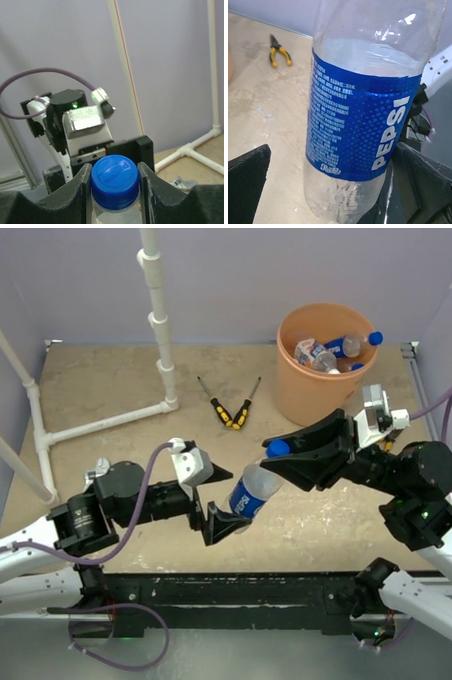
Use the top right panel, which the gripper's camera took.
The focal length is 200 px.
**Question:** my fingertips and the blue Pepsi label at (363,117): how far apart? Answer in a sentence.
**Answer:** The Euclidean distance from the gripper fingertips to the blue Pepsi label at (363,117) is 5.6 centimeters.

